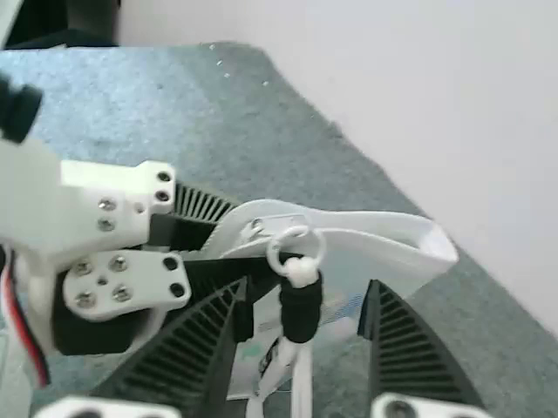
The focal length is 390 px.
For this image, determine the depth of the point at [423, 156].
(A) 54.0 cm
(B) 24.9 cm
A
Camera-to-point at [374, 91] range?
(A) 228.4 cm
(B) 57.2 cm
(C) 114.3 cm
B
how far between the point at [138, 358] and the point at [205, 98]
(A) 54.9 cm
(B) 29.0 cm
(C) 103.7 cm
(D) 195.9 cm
A
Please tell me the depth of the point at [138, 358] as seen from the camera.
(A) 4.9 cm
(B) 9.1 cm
B
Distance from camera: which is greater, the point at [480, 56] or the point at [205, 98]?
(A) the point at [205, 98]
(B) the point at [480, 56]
A
